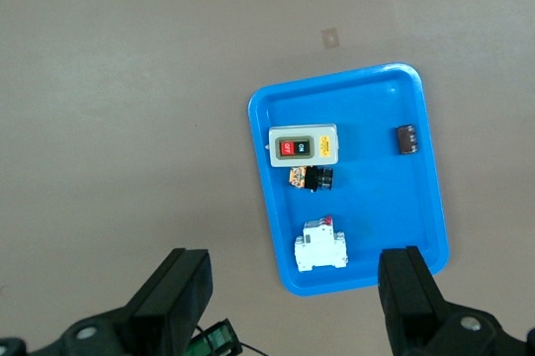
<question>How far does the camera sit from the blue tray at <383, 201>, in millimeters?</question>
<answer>612</answer>
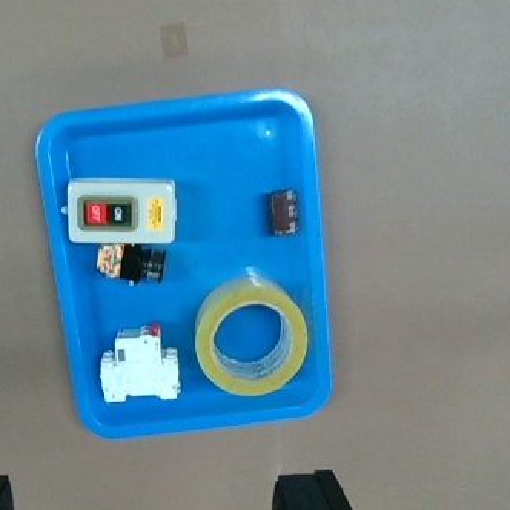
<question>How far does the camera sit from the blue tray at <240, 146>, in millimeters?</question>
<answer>589</answer>
